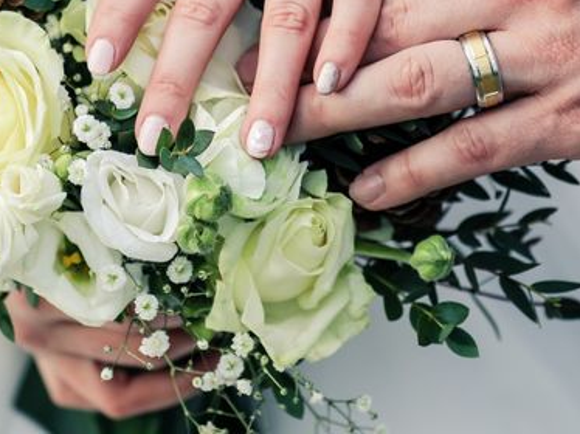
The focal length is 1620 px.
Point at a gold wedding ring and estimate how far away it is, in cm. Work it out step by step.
Position in the image: (483, 68)
Endpoints: (472, 31), (492, 106)
Size in pixels = √((492 - 472)² + (106 - 31)²) = 78 px
Physical size ≈ 2.5 cm
Depth = focal length · physical size / size in pixels = 1620 · 2.5 / 78 = 51.9 cm
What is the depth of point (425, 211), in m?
0.559
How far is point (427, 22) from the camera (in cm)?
53.1
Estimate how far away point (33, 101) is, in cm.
49.7
